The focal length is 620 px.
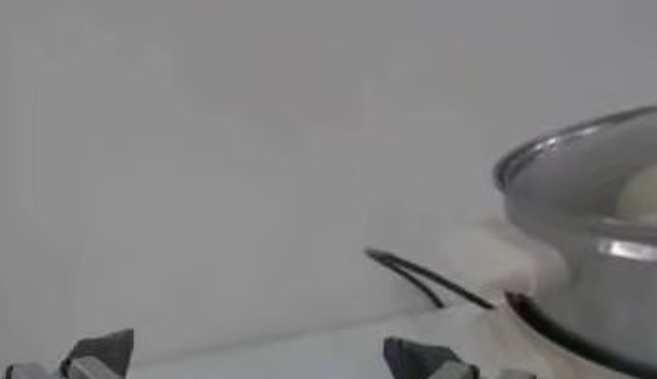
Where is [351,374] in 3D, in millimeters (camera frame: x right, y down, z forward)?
(20, 183, 623)

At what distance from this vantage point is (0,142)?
63.4 cm

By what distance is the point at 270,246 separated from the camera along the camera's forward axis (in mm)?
693

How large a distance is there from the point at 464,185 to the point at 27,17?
49.8 centimetres

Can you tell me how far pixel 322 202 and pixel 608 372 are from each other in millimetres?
411

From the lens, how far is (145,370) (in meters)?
0.689

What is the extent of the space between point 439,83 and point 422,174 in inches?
3.80

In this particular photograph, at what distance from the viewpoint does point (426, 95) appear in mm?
674

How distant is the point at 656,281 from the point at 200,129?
0.476 metres

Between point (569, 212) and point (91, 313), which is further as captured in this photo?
point (91, 313)

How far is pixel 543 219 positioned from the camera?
323 millimetres

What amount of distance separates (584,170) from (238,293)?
40.2 cm

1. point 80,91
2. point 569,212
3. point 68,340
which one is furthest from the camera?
point 68,340

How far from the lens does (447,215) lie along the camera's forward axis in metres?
0.706

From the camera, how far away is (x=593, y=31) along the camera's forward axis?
26.67 inches

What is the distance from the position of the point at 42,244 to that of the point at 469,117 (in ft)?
1.606

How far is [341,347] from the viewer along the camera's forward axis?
0.675m

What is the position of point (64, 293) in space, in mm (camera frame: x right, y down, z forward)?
(-305, 120, 678)

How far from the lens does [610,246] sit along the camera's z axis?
290 millimetres

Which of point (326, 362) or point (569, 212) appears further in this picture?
point (326, 362)

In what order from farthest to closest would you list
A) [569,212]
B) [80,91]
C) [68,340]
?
[68,340], [80,91], [569,212]

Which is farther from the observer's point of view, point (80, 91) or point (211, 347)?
point (211, 347)

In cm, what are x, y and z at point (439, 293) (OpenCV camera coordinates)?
(12.1, 11.6, 72.3)
